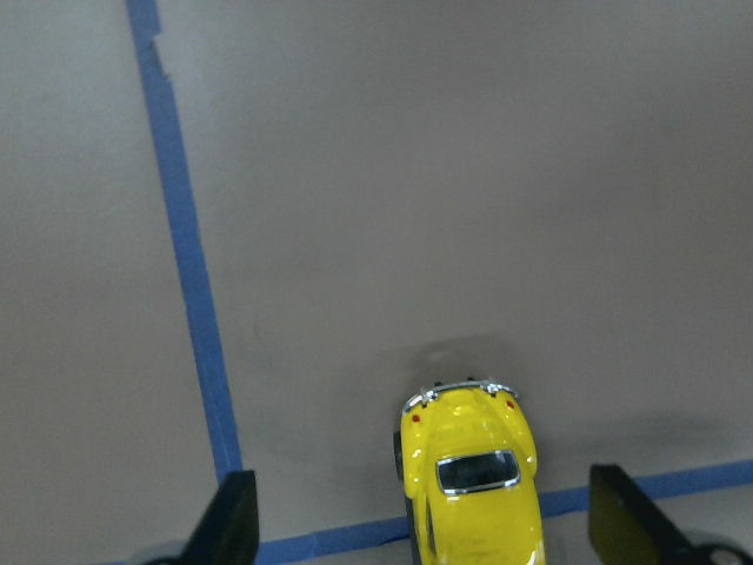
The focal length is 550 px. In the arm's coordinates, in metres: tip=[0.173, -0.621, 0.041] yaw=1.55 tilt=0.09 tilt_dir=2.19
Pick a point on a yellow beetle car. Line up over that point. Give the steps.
Yellow beetle car: pixel (464, 440)
Where the gripper would land: (408, 447)
Gap right in the image ≈ 0.018 m
Gap up in the image ≈ 0.003 m
Image right, in the arm's axes = (cos(yaw), sin(yaw)) = (cos(1.55), sin(1.55)) = (0.021, 1.000)
Image up, in the arm's axes = (-sin(yaw), cos(yaw)) = (-1.000, 0.021)
Move = gap right * image right + gap up * image up = 0.018 * (0.021, 1.000) + 0.003 * (-1.000, 0.021) = (-0.003, 0.018) m
New position = tip + move = (0.173, -0.621) + (-0.003, 0.018) = (0.170, -0.603) m
Distance to move = sqrt((-0.003)^2 + 0.018^2) = 0.018 m
Already lined up (within 0.02 m)? 0.018 < 0.02, so yes
